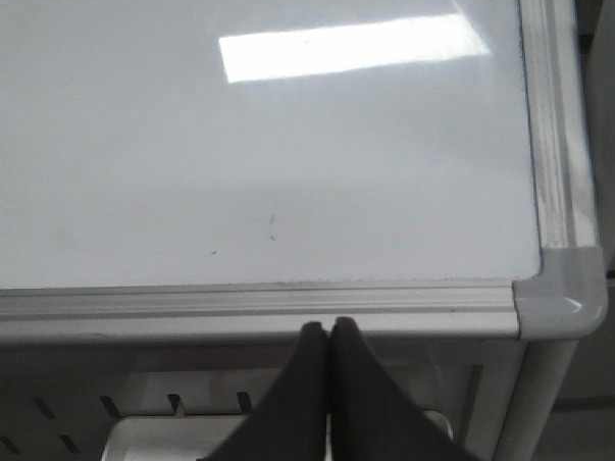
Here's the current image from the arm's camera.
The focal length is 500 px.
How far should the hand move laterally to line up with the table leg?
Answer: Right 11.1 cm.
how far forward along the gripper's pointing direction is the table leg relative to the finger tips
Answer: ~12.2 cm.
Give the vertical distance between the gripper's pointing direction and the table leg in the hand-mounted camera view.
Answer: Down 12.0 cm.
